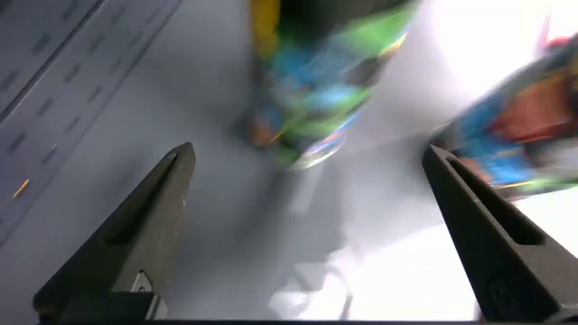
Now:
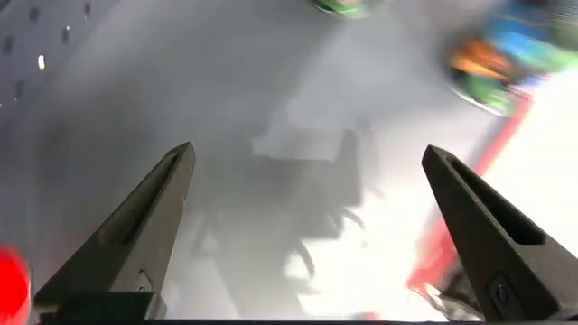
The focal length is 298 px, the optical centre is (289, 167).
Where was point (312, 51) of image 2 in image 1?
[293, 183]
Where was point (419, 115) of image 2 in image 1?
[420, 232]
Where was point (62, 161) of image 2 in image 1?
out of view
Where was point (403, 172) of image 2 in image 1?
[423, 304]
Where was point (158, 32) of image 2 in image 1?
[114, 193]
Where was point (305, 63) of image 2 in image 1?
[288, 198]
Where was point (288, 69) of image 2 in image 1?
[271, 208]
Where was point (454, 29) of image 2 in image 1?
[427, 136]
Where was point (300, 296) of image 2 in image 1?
out of view
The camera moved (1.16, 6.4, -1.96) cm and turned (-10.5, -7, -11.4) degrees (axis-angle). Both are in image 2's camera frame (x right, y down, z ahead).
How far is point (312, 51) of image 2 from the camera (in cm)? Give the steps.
In image 1: (293, 183)
Lens distortion: small
Corrected for the turn = (293, 183) rotated by (10.5, 7, 11.4) degrees = (332, 133)
Disparity in y = 133 − 51 = 82 px
Pixels from centre = 133 − 167 = -34 px
Depth = (focal length × move down − pixels from centre × move ahead) ÷ disparity = (298 × 6.4 − (-34) × (-1.96)) ÷ 82 = (1907.2 − 66.64) ÷ 82 = 1840.56 ÷ 82 = 22.4 cm
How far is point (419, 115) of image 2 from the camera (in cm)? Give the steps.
In image 1: (420, 232)
Lens distortion: small
Corrected for the turn = (420, 232) rotated by (10.5, 7, 11.4) degrees = (450, 208)
Disparity in y = 208 − 115 = 93 px
Pixels from centre = 208 − 167 = 41 px
Depth = (focal length × move down − pixels from centre × move ahead) ÷ disparity = (298 × 6.4 − 41 × (-1.96)) ÷ 93 = (1907.2 − (-80.36)) ÷ 93 = 1987.56 ÷ 93 = 21.4 cm
